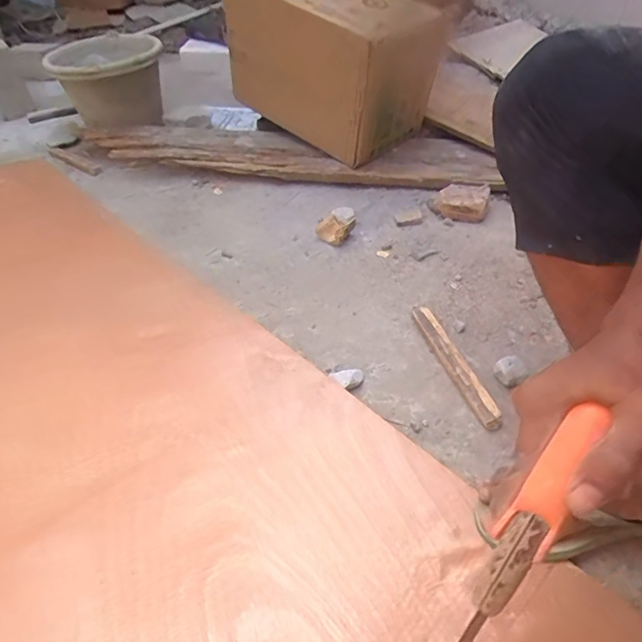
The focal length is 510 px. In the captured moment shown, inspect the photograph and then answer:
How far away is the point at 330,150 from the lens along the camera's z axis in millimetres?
1567

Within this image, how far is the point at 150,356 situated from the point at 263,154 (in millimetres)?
677

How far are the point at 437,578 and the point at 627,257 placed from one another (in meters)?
0.357

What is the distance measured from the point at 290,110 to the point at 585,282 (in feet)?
3.538

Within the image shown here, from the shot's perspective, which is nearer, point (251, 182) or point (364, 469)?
point (364, 469)

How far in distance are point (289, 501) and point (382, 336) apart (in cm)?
34.3

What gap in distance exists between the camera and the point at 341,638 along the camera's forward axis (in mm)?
442

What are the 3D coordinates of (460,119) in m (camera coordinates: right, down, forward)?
(0.349, -0.504, 1.264)

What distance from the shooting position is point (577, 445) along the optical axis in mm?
304

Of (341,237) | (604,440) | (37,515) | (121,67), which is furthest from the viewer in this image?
(121,67)

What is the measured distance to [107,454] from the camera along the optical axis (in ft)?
1.957

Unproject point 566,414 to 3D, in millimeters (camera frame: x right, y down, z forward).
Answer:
(153, 58, 314)

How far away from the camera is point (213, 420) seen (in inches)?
26.14

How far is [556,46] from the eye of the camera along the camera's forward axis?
46.6 cm

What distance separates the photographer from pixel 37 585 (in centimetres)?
46.1

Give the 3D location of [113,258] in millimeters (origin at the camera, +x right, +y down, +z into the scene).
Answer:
(-398, -120, 969)

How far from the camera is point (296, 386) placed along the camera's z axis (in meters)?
0.737

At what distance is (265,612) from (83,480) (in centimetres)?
25.3

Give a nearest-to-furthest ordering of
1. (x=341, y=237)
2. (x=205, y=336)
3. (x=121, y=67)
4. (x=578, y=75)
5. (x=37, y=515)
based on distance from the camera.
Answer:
(x=578, y=75) < (x=37, y=515) < (x=205, y=336) < (x=341, y=237) < (x=121, y=67)

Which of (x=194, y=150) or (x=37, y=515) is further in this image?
(x=194, y=150)

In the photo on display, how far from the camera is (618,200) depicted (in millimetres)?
461

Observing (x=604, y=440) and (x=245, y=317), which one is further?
(x=245, y=317)

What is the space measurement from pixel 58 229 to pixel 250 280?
43.6 cm
